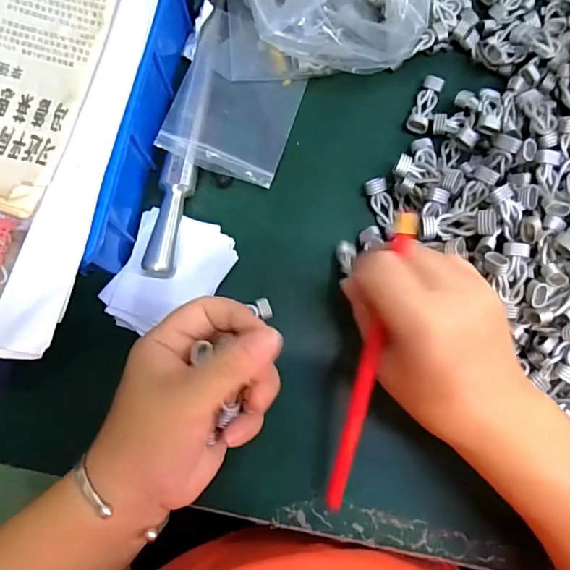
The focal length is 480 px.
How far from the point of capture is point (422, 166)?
0.33 metres

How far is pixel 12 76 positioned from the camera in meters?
0.25

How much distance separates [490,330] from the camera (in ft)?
0.78

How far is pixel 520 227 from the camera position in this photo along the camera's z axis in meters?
0.29

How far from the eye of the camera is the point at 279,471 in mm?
307

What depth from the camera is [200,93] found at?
333 mm

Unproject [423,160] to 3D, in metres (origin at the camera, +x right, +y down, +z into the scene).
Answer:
(0.097, -0.087, 0.334)

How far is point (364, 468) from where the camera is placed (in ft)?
1.02

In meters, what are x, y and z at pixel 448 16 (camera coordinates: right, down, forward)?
(0.121, -0.198, 0.351)

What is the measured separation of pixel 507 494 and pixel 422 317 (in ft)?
0.34

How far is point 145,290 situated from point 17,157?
111 millimetres

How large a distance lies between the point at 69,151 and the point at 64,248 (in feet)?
0.17

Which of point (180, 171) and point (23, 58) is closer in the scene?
point (23, 58)

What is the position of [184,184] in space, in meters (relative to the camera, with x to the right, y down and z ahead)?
(-0.067, -0.067, 0.317)

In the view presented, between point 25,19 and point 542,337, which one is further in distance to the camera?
point 542,337

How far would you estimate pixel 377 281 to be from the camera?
0.762ft

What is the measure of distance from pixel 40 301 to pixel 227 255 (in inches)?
4.92

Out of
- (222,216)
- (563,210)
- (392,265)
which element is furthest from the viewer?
(222,216)

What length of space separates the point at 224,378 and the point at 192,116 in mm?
194

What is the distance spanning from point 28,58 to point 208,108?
4.59 inches

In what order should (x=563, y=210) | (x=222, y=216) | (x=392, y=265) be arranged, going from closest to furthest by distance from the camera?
1. (x=392, y=265)
2. (x=563, y=210)
3. (x=222, y=216)

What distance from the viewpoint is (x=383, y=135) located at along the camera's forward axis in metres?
0.34

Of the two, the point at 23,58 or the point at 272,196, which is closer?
the point at 23,58
